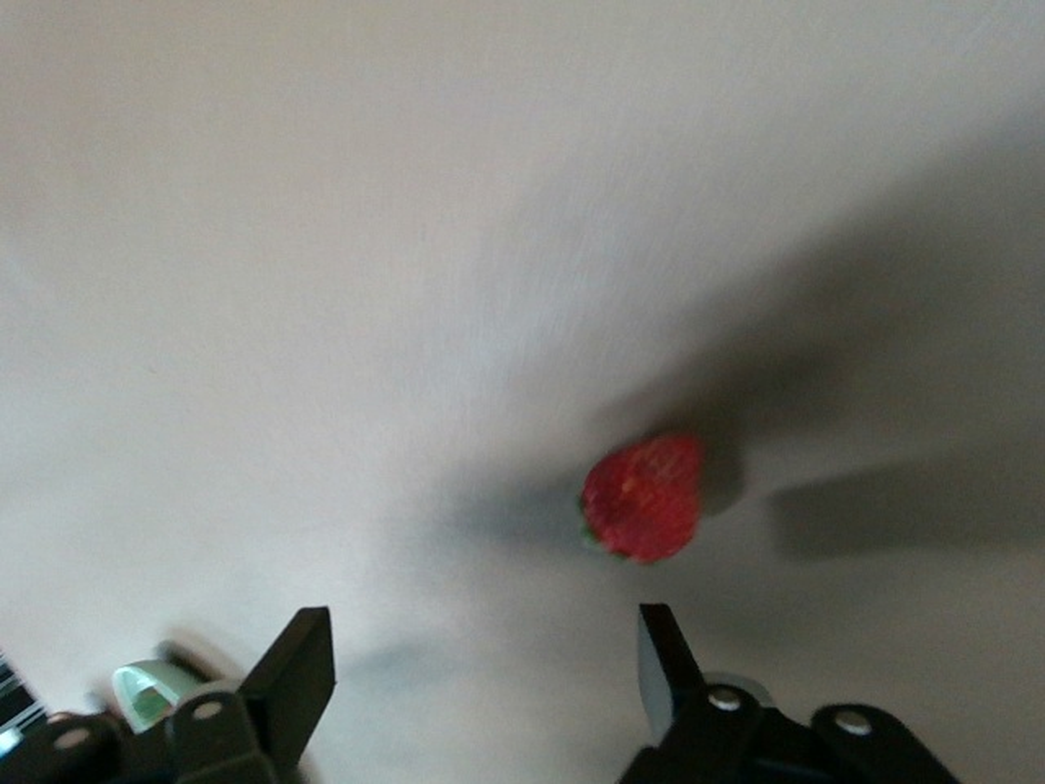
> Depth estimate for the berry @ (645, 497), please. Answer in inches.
Its depth is about 6.1 in.
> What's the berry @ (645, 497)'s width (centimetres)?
The berry @ (645, 497): about 3.0 cm.
